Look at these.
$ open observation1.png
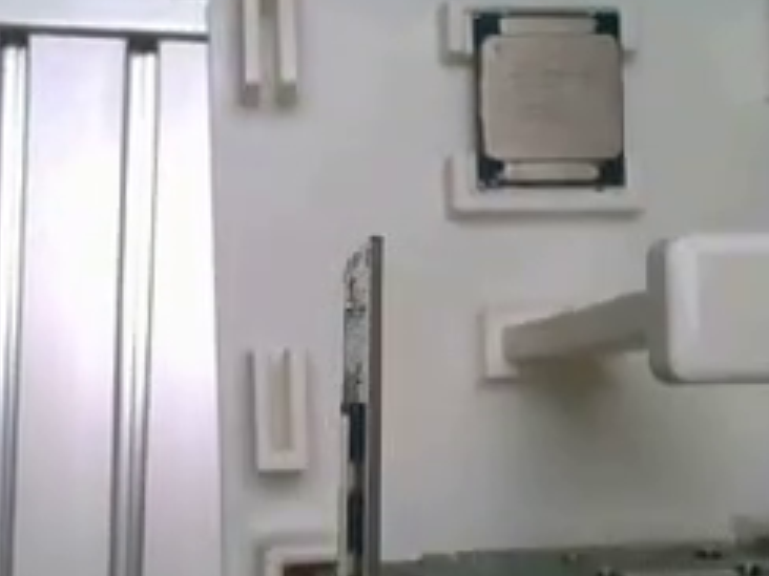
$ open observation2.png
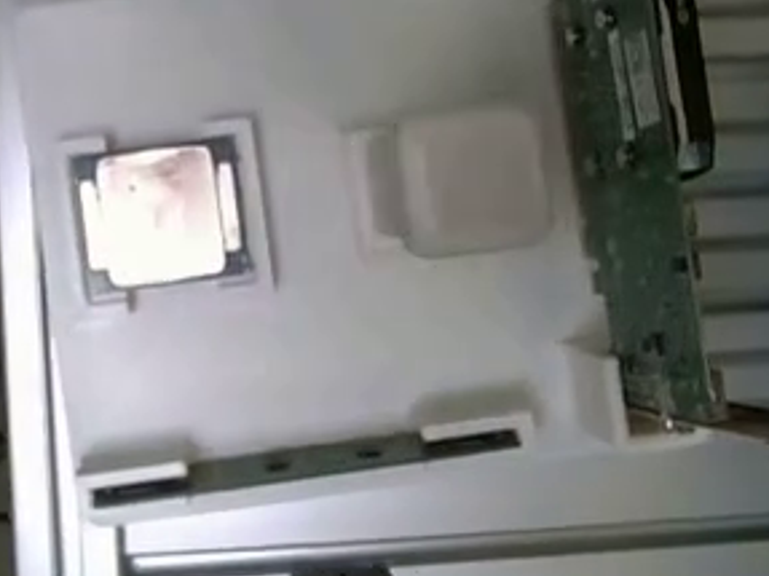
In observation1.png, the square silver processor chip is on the right.
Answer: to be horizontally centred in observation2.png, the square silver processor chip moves right.
